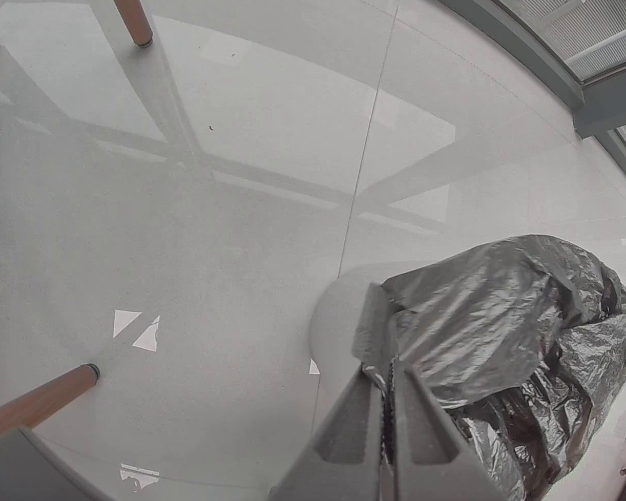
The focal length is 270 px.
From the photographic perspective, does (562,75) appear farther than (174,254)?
Yes

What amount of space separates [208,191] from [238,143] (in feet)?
0.229

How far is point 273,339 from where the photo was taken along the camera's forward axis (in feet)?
1.055

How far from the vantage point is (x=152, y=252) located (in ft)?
0.966

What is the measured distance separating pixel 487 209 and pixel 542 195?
20.4 centimetres

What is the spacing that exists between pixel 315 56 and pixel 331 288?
33.3cm

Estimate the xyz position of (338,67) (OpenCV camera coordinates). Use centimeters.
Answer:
(2.7, -27.1, 34.1)

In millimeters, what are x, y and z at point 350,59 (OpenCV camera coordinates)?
(44, -294, 345)

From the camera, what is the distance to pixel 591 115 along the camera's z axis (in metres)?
0.424

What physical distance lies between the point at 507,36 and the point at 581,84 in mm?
359

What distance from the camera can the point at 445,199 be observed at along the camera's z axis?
0.378 metres

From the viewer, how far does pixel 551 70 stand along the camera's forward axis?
406 millimetres

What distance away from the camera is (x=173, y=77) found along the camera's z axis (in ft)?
0.971

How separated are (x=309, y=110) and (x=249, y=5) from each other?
211mm

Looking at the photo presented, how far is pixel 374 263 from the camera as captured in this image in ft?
1.150

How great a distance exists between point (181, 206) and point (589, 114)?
1.001m

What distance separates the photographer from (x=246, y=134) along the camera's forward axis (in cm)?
31.7

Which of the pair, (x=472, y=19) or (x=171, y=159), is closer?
(x=171, y=159)

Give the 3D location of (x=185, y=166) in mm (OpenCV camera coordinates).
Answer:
(-155, -96, 302)

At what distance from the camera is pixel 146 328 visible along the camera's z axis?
287mm
